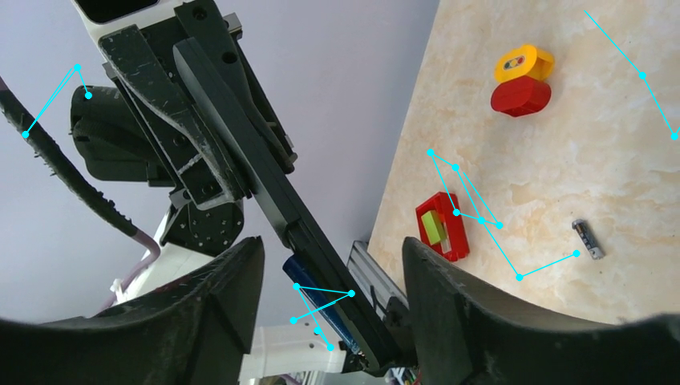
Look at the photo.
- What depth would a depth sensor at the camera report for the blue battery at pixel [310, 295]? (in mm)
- about 128 mm
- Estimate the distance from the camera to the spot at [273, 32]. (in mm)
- about 634 mm
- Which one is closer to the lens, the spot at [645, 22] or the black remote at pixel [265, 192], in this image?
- the black remote at pixel [265, 192]
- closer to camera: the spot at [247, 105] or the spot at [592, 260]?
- the spot at [247, 105]
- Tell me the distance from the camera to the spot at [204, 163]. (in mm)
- about 188 mm
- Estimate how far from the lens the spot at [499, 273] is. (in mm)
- about 445 mm
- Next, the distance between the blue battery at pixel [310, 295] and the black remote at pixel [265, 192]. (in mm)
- about 41 mm
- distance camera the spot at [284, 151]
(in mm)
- about 138 mm
